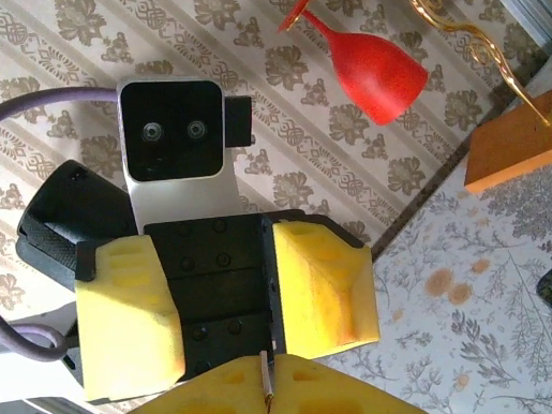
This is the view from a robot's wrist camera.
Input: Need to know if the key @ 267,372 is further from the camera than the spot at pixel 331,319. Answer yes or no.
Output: No.
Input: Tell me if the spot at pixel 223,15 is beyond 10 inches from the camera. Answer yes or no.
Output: Yes.
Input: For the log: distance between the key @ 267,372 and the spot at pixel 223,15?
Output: 63.5 centimeters.
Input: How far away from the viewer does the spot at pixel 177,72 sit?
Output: 63.1 centimeters.
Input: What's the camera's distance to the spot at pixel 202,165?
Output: 18.6 centimeters.
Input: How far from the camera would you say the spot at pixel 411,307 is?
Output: 52.9 centimeters.
